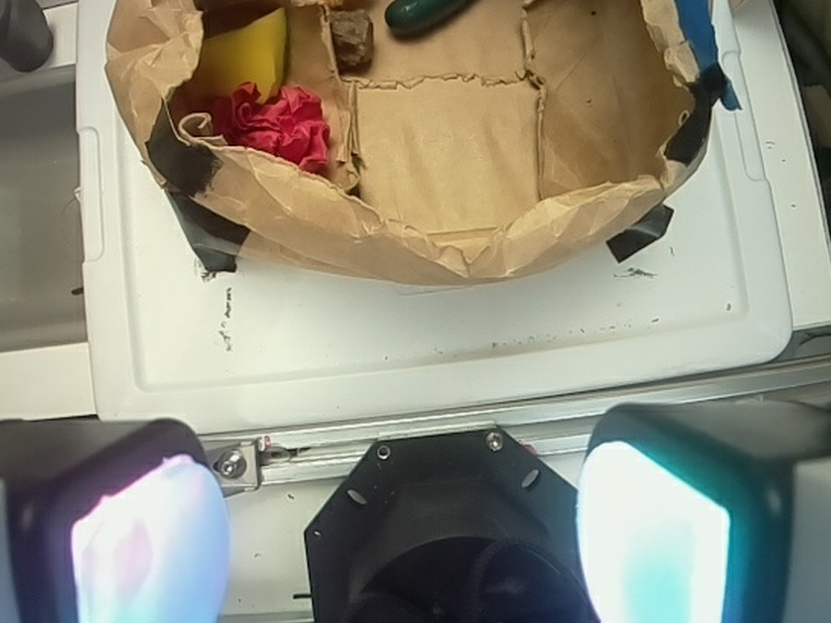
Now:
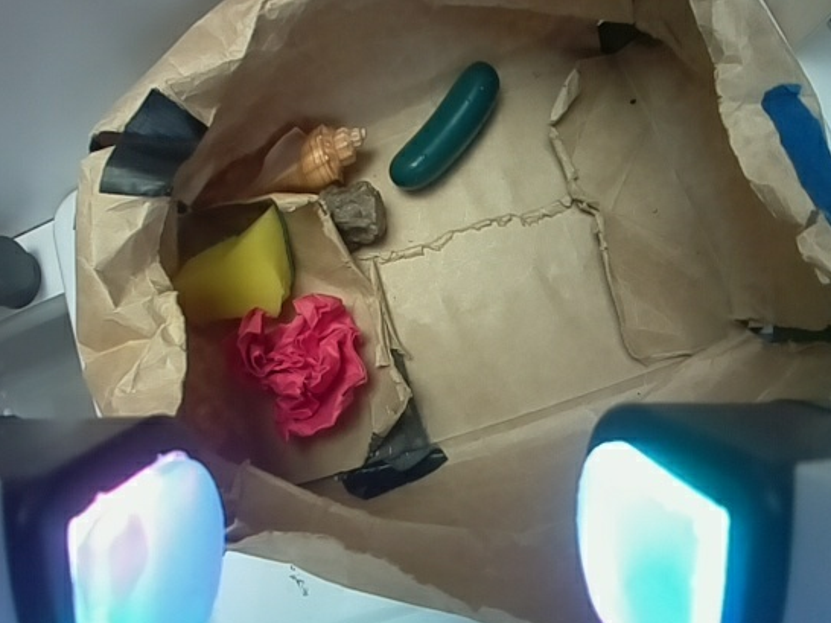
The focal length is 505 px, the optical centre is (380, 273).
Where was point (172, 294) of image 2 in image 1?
[197, 13]
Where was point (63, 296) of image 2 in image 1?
[73, 65]
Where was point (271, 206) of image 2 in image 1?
[282, 5]
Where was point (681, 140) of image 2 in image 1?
[622, 50]
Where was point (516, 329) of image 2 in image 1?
[456, 164]
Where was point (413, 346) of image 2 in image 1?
[370, 159]
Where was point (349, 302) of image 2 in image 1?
[326, 111]
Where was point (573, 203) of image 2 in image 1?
[525, 76]
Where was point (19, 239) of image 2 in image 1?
[43, 10]
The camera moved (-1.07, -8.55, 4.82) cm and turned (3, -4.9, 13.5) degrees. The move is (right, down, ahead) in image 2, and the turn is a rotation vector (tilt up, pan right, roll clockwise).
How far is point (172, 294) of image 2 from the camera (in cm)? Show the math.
Same point in image 1: (197, 13)
Lens distortion: small
Without the rotation = (197, 13) rotated by (-3, 4.9, -13.5) degrees = (199, 95)
Shift in y = 95 - 294 = -199 px
Pixels from centre = 95 - 273 = -178 px
Depth = (focal length · move down - pixels from centre · move ahead) / shift = (505 · (-8.55) - (-178) · 4.82) / (-199) = (-4317.75 - (-857.96)) / (-199) = -3459.79 / (-199) = 17.4 cm
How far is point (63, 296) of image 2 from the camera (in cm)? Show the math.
Same point in image 1: (73, 65)
Lens distortion: too large to triangulate
Depth by eye ≈ 29.6 cm
